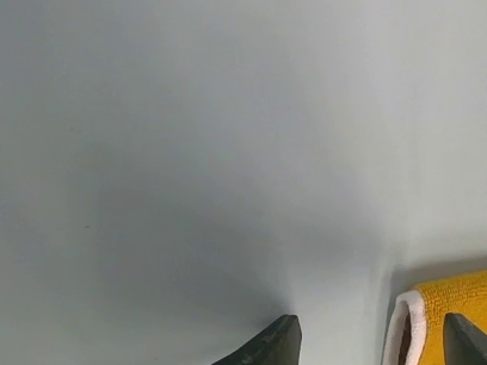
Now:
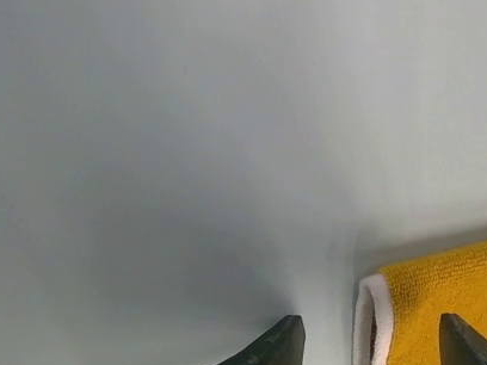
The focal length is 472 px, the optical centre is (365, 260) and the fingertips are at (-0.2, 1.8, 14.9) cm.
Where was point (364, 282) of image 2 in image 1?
[402, 297]
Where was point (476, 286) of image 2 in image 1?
out of view
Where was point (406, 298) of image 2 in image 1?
[438, 314]
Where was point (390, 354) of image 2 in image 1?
out of view
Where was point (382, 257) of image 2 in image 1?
[417, 275]
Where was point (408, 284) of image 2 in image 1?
[441, 301]
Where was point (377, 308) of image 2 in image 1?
[413, 322]
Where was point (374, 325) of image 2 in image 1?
[406, 337]
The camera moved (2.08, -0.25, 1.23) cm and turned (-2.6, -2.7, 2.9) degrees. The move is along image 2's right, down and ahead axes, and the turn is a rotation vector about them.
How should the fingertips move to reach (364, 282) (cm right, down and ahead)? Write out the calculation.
Match in image 1: (402, 297)
Lens distortion: small
Corrected for the turn = (402, 297) rotated by (2.6, 2.7, -2.9) degrees = (426, 273)
Parallax in x = 426 - 364 = 62 px
Pixels from centre = 426 - 365 = 61 px
Depth = (focal length × move right - pixels from centre × move ahead) / parallax = (472 × 2.08 - 61 × 1.23) / 62 = (981.76 - 75.03) / 62 = 906.73 / 62 = 14.6 cm
Right of the camera = (x - centre x) × depth / focal length = (364 - 365) × 14.6 / 472 = 0.0 cm
Down from the camera = (y - centre y) × depth / focal length = (282 - 260) × 14.6 / 472 = 0.7 cm
Offset = (right, down, depth) - fingertips = (0.0, 0.7, 14.6) - (-0.2, 1.8, 14.9) = (0.2, -1.1, -0.3) cm
Would closing now pinch that exact spot? maybe
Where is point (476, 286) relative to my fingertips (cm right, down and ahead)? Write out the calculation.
Match in image 1: out of view, so can't triangulate
Estimated depth ≈ 17.5 cm
Right of the camera = (x - centre x) × depth / focal length = (476 - 365) × 17.5 / 472 = 4.1 cm
Down from the camera = (y - centre y) × depth / focal length = (286 - 260) × 17.5 / 472 = 1.0 cm
Offset = (right, down, depth) - fingertips = (4.1, 1.0, 17.5) - (-0.2, 1.8, 14.9) = (4.3, -0.8, 2.6) cm
Would closing now pinch that exact spot? no
